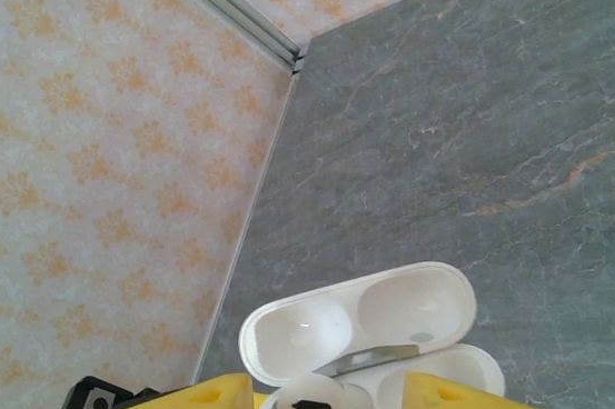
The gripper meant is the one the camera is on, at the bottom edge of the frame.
The charging case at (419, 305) closer than 70mm to the fingertips?
yes

